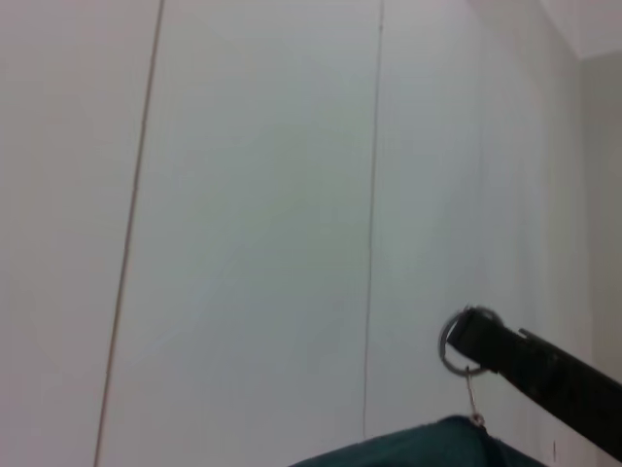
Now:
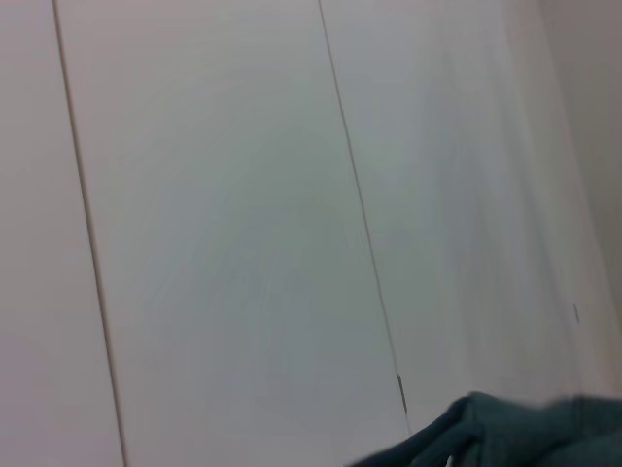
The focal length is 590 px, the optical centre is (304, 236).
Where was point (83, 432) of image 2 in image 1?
[73, 416]
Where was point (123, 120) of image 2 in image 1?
[183, 162]
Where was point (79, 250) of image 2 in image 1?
[116, 260]
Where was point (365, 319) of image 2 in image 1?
[346, 392]
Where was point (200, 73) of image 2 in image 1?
[256, 139]
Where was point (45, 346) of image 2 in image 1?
[65, 333]
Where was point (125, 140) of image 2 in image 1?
[179, 179]
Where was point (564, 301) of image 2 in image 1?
[544, 432]
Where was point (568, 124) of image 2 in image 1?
[586, 264]
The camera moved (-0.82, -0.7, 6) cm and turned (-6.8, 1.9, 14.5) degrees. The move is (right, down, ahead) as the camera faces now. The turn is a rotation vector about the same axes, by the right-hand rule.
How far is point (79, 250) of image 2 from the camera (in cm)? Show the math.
In image 1: (116, 260)
Lens distortion: small
With the camera's turn undone = (116, 260) rotated by (6.8, -1.9, -14.5) degrees = (98, 240)
Disparity in x = 98 - 79 = 19 px
Pixels from centre = 98 - 304 = -206 px
Depth = (focal length · move right - pixels from centre · move ahead) / disparity = (590 · (-0.82) - (-206) · 6) / 19 = (-483.8 - (-1236)) / 19 = 752.2 / 19 = 39.6 cm
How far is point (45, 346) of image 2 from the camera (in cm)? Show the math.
In image 1: (65, 333)
Lens distortion: small
With the camera's turn undone = (65, 333) rotated by (6.8, -1.9, -14.5) degrees = (70, 322)
Disparity in x = 70 - 45 = 25 px
Pixels from centre = 70 - 304 = -234 px
Depth = (focal length · move right - pixels from centre · move ahead) / disparity = (590 · (-0.82) - (-234) · 6) / 25 = (-483.8 - (-1404)) / 25 = 920.2 / 25 = 36.8 cm
